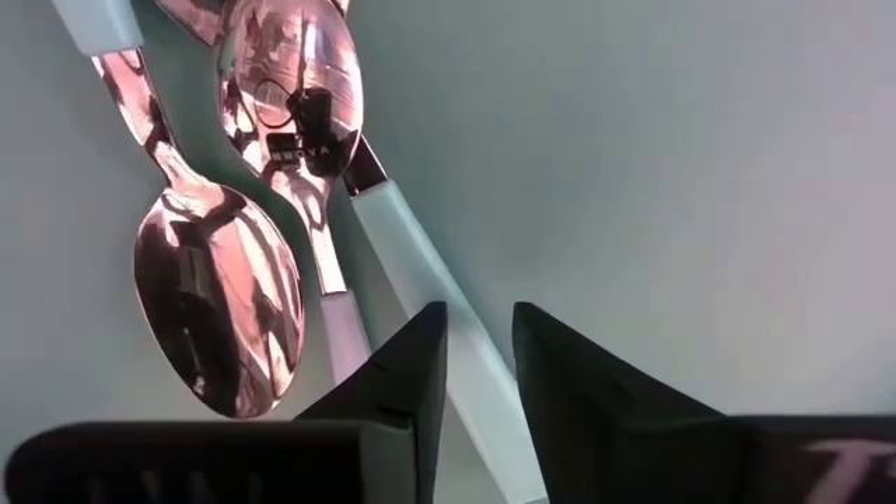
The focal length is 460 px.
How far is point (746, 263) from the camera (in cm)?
11.7
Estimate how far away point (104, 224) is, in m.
0.10
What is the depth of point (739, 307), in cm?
12.2
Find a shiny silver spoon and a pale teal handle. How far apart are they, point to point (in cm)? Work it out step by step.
Shiny silver spoon: pixel (216, 273), depth ≈ 10.1 cm
Pale teal handle: pixel (483, 392), depth ≈ 12.2 cm
Gap across the image ≈ 6.9 cm
Depth gap = 12.2 - 10.1 = 2.1 cm
Straight-line distance = √(gap across the image² + depth gap²) = √(6.9² + 2.1²) = 7.2 cm
